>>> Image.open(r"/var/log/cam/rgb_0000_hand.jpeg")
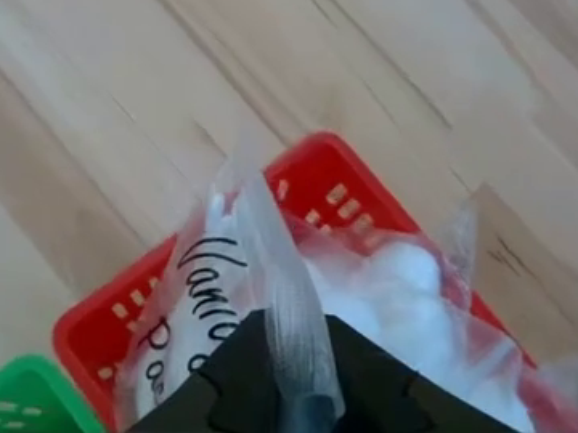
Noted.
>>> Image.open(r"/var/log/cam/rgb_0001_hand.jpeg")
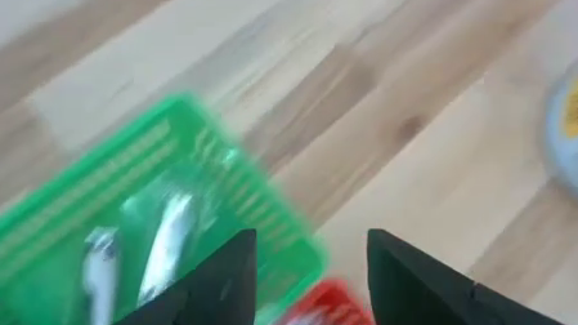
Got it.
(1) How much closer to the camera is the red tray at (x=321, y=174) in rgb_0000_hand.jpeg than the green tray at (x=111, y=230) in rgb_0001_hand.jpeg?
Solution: 2.1 inches.
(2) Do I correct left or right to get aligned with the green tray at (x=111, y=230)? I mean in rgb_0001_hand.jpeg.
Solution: Left.
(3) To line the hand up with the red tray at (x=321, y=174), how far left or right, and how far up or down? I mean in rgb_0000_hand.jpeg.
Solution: Right: 0.7 inches and up: 0.6 inches.
